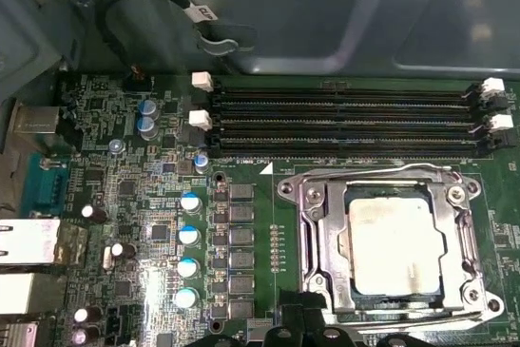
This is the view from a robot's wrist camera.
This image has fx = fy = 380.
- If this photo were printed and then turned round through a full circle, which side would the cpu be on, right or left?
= right
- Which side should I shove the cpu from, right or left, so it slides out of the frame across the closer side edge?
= left
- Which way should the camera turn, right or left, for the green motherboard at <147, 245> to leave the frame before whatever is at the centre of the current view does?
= right
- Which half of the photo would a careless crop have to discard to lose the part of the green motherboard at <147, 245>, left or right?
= left
